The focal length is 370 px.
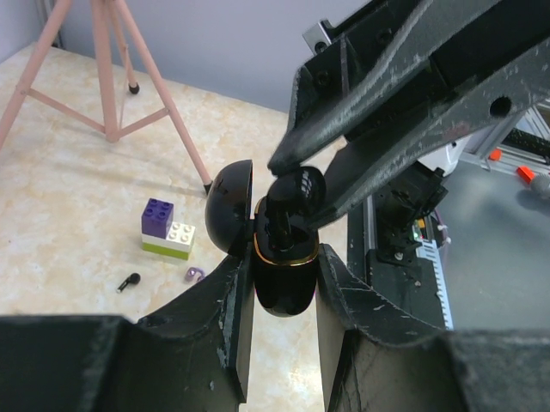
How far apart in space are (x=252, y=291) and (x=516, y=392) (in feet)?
0.32

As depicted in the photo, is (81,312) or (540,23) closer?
(540,23)

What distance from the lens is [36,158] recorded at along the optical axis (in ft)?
1.93

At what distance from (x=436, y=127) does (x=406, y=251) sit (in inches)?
20.89

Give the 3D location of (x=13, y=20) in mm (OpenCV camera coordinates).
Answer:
(-510, -363, 728)

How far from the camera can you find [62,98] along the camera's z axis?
696 millimetres

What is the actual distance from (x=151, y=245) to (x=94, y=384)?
0.50 meters

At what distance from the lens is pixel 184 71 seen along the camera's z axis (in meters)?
0.85

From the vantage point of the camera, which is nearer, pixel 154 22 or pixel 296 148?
pixel 296 148

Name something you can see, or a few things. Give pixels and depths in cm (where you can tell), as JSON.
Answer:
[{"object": "black earbud", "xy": [297, 190], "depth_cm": 10.7}, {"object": "black charging case", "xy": [284, 287], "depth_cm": 12.4}, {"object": "pale purple bud", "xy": [194, 275]}]

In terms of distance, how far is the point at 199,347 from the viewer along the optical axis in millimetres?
55

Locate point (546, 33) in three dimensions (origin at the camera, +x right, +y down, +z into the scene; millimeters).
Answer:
(94, -60, 125)

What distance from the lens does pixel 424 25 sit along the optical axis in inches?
4.52

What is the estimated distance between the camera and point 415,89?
0.484ft

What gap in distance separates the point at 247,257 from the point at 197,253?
42.9 cm

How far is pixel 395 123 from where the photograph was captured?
0.446 ft

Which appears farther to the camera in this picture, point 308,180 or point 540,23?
point 540,23

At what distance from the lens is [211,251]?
0.55 meters
